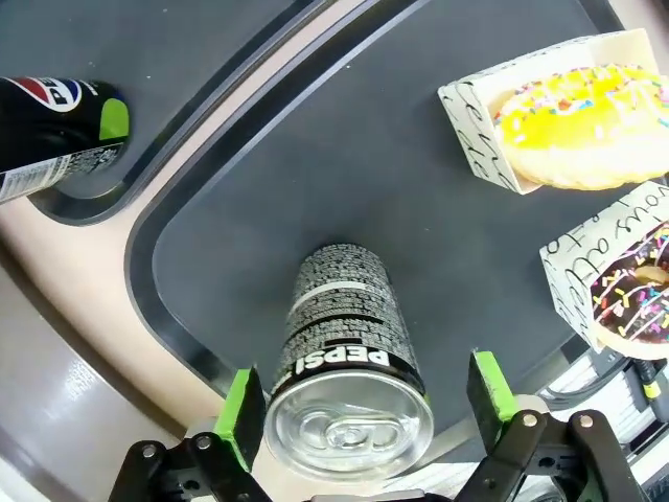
Using depth, how far is point (549,293) from the can at (346,346) in centimeters? Use a full sentence.
Answer:
The Euclidean distance from point (549,293) to the can at (346,346) measures 17.6 cm.
From this vantage point, how far off is point (571,294) in centimeters? Tell me briefly.
Answer:
Along the camera's viewing axis, point (571,294) is 18.8 cm out.
Is point (444,130) nearer to the camera than the can at (346,346), or the other way round? Use a full sentence.
Answer:
From the camera's viewpoint, the closer of the can at (346,346) and point (444,130) is the can at (346,346).
checking depth order, point (457,321) or point (264,130) nearer the camera? Use a full sentence.
Answer:
Looking at point (457,321) and point (264,130), what sits nearer the lens is point (264,130).
Which has the larger distance to the camera, point (586,430) or point (549,293)? Use a full sentence.
Answer:
Given point (586,430) and point (549,293), the farther one from the lens is point (549,293).
Tell me how far into the scene point (437,355) sits, measured from the camera. Give it in centimeters. Use a full sentence.
Answer:
The estimated depth of point (437,355) from the camera is 23.8 cm.
What is the distance between point (457,321) and point (444,130), measured point to point in centimeters? Use a full sentence.
Answer:
Measured point to point, point (457,321) and point (444,130) are 11.6 cm apart.
